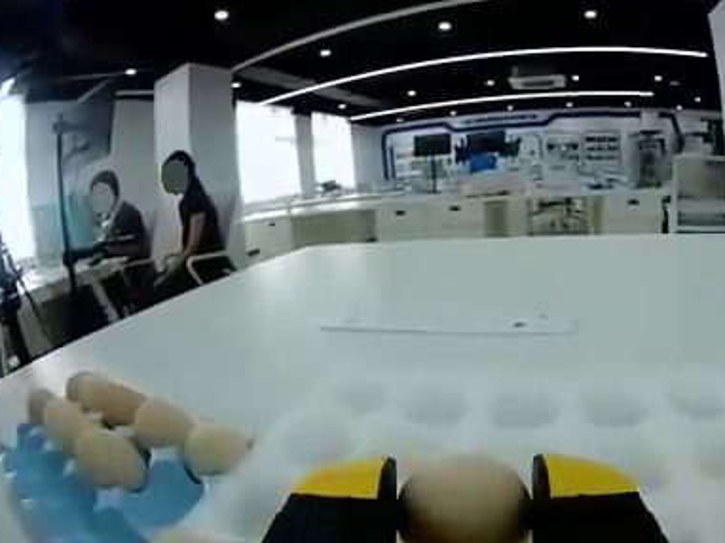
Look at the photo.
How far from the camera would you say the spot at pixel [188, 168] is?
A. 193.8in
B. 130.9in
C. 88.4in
C

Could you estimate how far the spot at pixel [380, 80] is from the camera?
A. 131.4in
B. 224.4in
B

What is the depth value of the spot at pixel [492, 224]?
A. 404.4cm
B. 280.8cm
B

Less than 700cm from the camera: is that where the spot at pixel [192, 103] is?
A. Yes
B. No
A

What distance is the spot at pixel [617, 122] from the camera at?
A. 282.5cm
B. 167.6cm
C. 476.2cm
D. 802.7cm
C

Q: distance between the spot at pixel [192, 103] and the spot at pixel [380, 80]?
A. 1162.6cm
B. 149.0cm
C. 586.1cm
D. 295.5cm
D

